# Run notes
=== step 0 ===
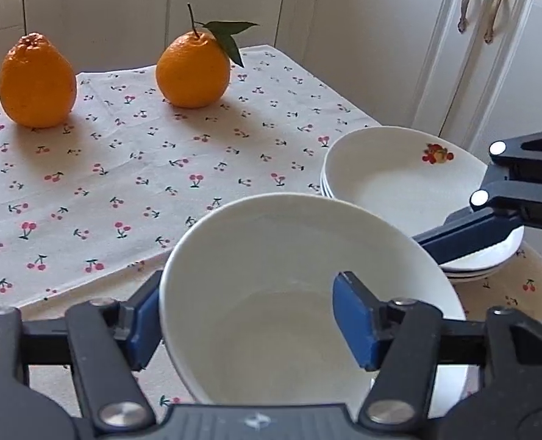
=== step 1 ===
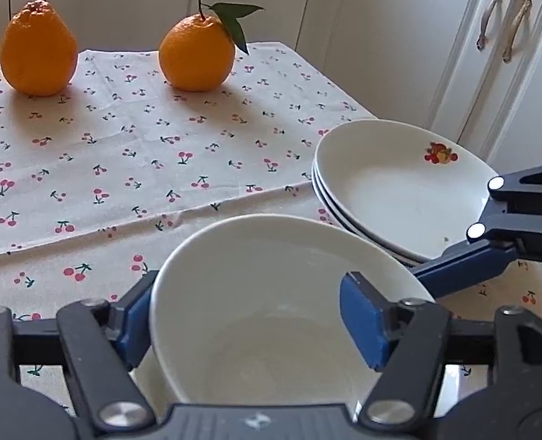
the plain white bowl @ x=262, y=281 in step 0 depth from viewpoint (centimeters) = 18
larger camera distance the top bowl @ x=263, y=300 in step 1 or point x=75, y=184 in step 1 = point x=75, y=184 in step 1
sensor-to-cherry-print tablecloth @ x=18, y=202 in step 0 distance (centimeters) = 34
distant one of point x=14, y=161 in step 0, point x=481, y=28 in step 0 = point x=481, y=28 in step 0
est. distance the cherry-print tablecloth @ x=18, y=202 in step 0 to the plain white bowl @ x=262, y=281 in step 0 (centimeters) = 26
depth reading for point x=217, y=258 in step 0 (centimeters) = 17
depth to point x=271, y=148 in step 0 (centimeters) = 45
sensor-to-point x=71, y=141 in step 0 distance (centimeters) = 41
